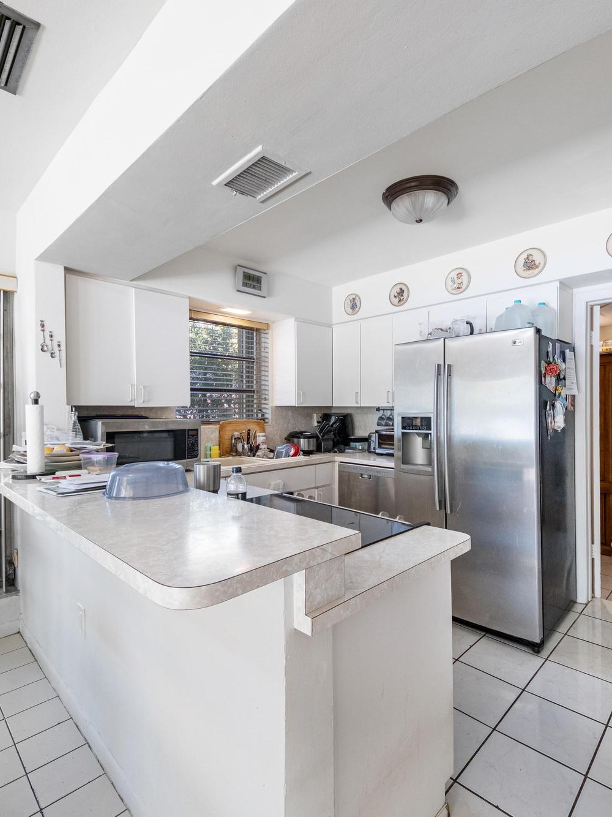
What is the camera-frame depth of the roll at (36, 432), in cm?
169.0
